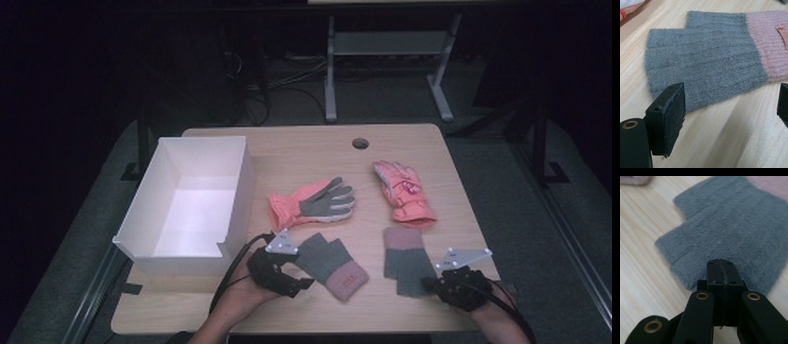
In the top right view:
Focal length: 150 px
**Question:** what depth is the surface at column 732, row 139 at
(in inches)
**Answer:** It's roughly 4.7 inches from the lens.

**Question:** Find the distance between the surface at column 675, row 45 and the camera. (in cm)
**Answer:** Maybe 14.8 centimeters.

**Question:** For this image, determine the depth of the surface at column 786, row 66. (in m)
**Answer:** The camera is 0.136 meters from the surface at column 786, row 66.

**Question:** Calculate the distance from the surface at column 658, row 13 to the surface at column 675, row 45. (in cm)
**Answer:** About 5.5 centimeters, straight-line.

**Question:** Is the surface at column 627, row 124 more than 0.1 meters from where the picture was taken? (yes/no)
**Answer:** No

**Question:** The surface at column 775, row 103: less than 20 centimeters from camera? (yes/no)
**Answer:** Yes

